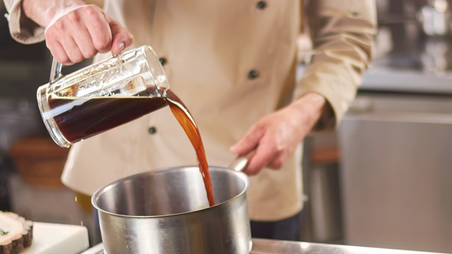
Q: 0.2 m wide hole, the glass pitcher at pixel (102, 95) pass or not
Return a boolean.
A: True
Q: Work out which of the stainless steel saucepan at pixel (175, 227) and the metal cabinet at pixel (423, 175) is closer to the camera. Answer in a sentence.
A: Out of the stainless steel saucepan at pixel (175, 227) and the metal cabinet at pixel (423, 175), closest to the camera is the stainless steel saucepan.
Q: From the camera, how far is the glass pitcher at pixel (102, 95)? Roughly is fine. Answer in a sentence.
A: From where the picture was taken, the glass pitcher at pixel (102, 95) is about 1.4 m away.
